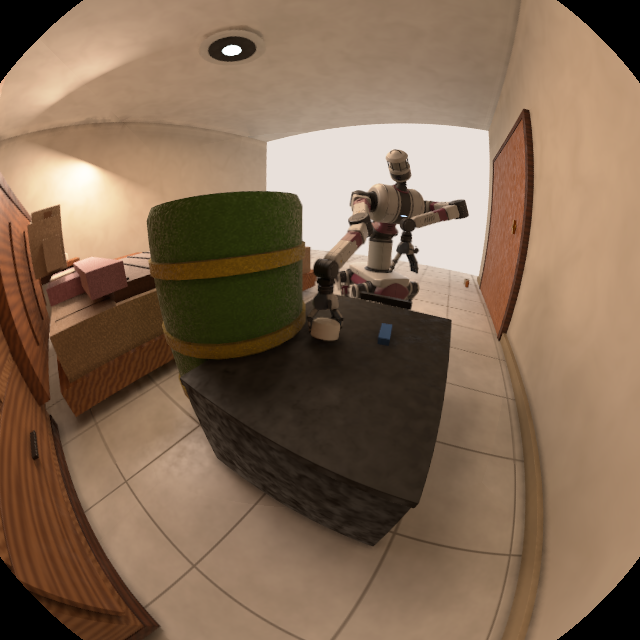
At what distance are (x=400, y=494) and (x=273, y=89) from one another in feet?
14.141

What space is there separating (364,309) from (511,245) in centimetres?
188.0

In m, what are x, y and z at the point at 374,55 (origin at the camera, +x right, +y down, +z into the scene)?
(0.612, -2.968, 1.449)

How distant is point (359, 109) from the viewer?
120.22 inches

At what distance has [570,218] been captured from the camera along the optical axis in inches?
27.28

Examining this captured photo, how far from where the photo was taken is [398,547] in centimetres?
52.4

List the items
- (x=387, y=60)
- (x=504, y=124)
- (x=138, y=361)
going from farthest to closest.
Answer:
(x=504, y=124) > (x=387, y=60) > (x=138, y=361)

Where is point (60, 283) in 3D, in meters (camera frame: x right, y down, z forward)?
(-1.938, -0.273, 1.017)

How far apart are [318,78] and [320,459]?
3.918 metres

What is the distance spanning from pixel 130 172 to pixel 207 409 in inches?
173.35

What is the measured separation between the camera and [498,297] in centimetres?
209.3

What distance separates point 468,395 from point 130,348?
6.784 ft

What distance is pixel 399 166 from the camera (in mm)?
1038

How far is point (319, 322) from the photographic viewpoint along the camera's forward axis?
2.800ft

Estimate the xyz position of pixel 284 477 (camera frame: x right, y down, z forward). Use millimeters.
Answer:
(-99, 439, 565)

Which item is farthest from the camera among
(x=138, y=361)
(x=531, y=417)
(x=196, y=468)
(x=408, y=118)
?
(x=408, y=118)

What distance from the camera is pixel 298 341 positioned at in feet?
2.950

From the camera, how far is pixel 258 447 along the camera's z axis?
1.830ft

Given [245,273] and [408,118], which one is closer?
[245,273]

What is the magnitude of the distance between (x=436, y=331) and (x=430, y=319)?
12.9 centimetres

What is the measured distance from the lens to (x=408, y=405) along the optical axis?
0.591 meters

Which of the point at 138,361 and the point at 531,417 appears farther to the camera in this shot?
the point at 138,361

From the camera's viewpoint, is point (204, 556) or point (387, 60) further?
point (387, 60)
